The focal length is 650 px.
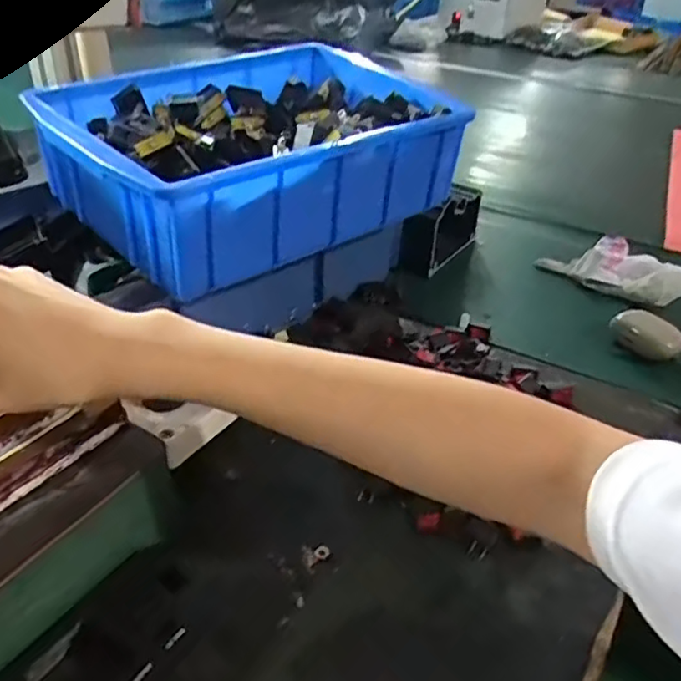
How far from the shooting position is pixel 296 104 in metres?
0.57

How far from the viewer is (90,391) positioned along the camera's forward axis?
0.958 ft

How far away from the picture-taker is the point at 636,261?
25.41 inches

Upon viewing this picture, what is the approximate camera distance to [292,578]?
0.37m

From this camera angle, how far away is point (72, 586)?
0.34m

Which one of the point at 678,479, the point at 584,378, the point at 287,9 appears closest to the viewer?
the point at 678,479

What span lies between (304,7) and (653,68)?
2.763ft

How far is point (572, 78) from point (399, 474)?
6.096ft

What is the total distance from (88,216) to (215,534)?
0.842 ft

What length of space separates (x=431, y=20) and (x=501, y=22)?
0.533ft

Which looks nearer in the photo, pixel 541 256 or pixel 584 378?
pixel 584 378

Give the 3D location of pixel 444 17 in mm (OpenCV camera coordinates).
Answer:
(252, -780, 1578)

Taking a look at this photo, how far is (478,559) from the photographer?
378mm

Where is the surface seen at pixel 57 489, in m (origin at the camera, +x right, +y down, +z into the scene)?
(-0.145, 0.076, 0.333)

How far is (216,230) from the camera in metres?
0.41

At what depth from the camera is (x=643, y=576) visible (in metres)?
0.27

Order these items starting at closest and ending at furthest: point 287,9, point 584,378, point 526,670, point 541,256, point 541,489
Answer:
point 541,489, point 526,670, point 584,378, point 541,256, point 287,9

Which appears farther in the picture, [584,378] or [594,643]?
[584,378]

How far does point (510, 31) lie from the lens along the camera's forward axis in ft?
5.03

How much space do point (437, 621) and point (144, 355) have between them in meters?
0.21

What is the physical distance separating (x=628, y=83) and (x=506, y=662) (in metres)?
1.73

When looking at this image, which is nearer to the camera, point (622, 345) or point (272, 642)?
point (272, 642)

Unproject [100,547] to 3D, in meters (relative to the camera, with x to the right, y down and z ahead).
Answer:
(-0.130, 0.113, 0.353)
